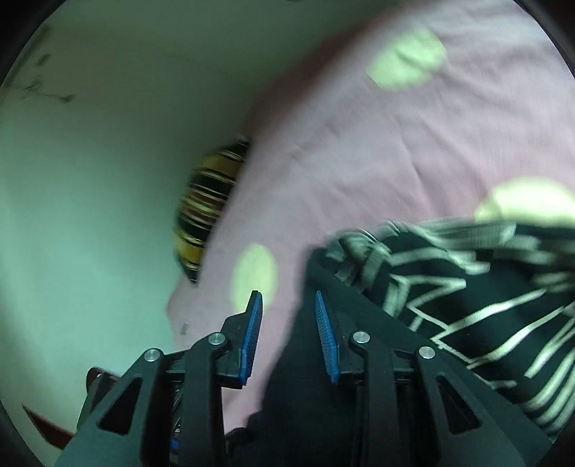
Camera-to-surface at x=348, y=190 range in centimetres?
approx. 22.4 centimeters

What's the straight distance from the surface at x=396, y=123 over to the surface at x=402, y=110 in centimetres?
approx. 1.7 centimeters

What's the range from the camera to the surface at x=396, y=123 in centimetres?
approx. 18.3 centimeters

